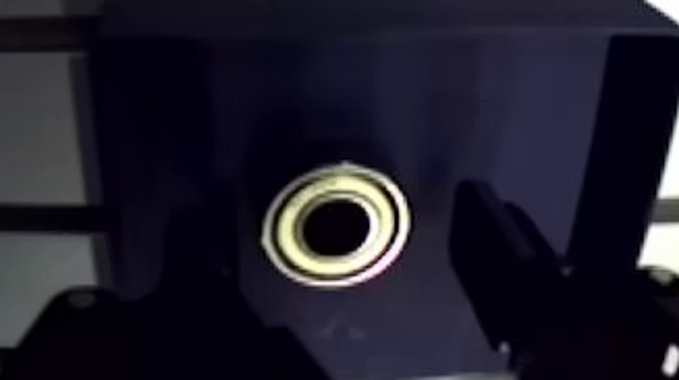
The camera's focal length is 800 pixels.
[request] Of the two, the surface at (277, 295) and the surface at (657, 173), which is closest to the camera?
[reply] the surface at (657, 173)
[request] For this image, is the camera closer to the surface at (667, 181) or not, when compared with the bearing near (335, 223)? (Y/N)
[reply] N
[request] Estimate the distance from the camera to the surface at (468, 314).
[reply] 22.0 centimetres
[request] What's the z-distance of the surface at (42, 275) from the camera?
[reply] 20.1 centimetres
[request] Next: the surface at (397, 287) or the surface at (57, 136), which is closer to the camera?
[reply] the surface at (57, 136)
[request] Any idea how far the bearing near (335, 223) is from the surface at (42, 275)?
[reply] 8.0 centimetres
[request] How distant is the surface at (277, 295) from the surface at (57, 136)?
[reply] 7.0 centimetres
